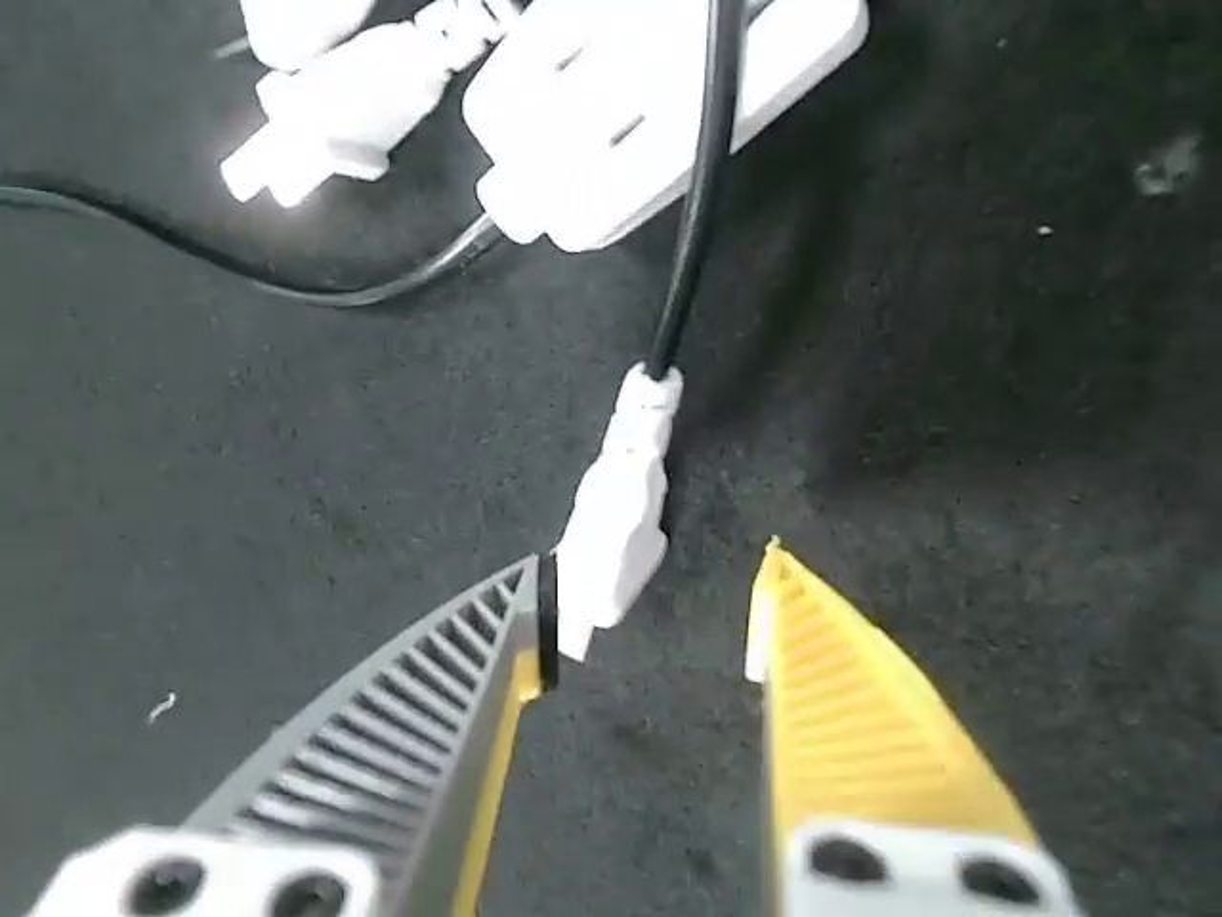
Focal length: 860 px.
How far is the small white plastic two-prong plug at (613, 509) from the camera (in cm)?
14.5
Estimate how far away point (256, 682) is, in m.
0.20
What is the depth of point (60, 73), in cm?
17.5
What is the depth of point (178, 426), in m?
0.19
